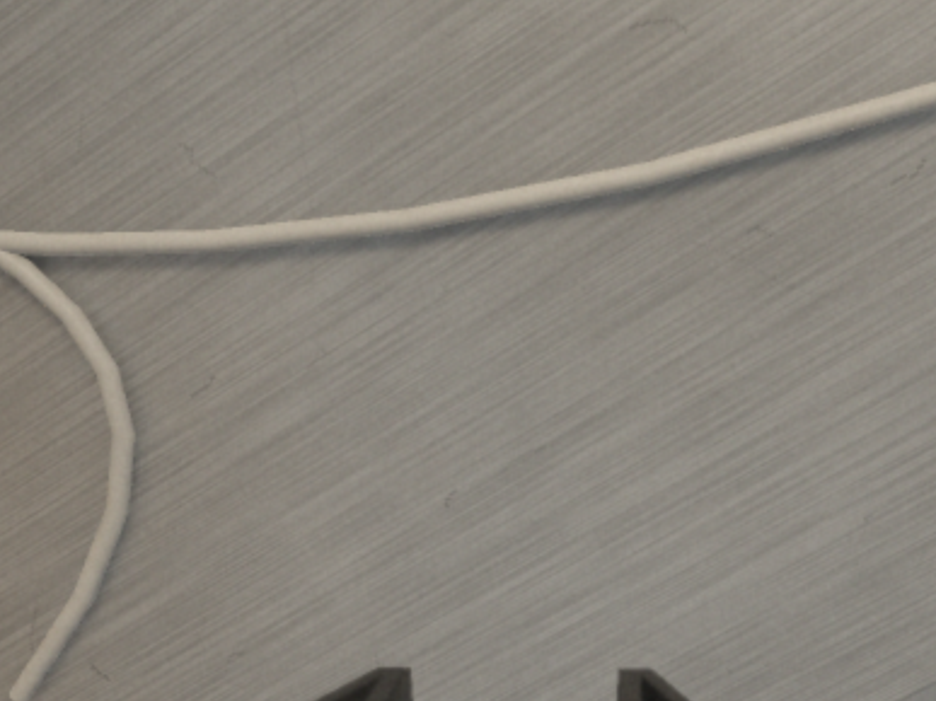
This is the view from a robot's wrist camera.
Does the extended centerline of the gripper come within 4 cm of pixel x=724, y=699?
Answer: no
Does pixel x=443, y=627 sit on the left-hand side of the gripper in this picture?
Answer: yes
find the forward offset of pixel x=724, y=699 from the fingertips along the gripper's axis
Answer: Pixel x=724, y=699 is 12.6 cm ahead.
